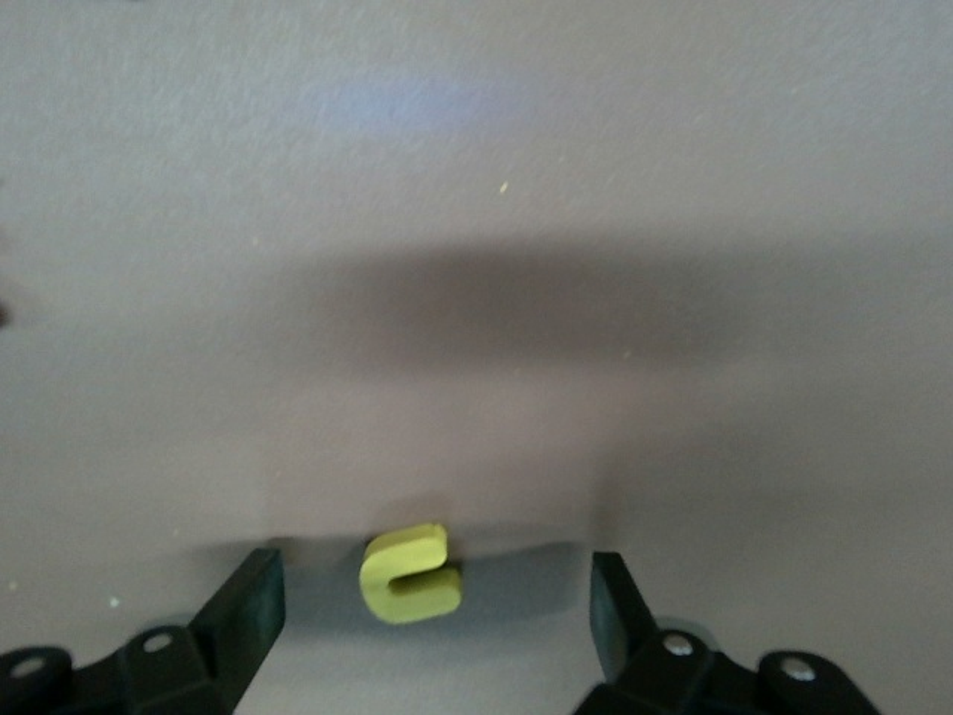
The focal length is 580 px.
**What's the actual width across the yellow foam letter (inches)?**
The span of the yellow foam letter from edge to edge is 0.9 in.

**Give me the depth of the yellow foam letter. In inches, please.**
The depth of the yellow foam letter is 6.1 in.

